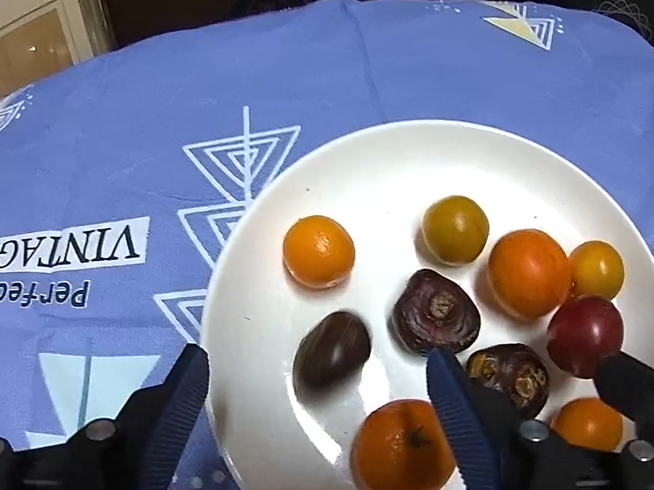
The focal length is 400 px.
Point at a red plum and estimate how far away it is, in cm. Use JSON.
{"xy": [584, 336], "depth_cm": 14.5}
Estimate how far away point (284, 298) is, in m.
0.205
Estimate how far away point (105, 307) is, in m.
0.220
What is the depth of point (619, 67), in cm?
30.2
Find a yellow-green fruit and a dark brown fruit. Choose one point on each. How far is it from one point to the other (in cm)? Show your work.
Yellow-green fruit: at (456, 229), depth ~ 19.0 cm
Dark brown fruit: at (332, 359), depth ~ 16.3 cm
Offset in the image plane ~ 8.4 cm
Depth offset = 19.0 - 16.3 = 2.7 cm
Total distance = sqrt(offset in the image plane**2 + depth offset**2) = sqrt(8.4**2 + 2.7**2) = 8.8 cm
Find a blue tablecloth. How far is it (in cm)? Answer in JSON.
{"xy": [95, 162], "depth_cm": 28.1}
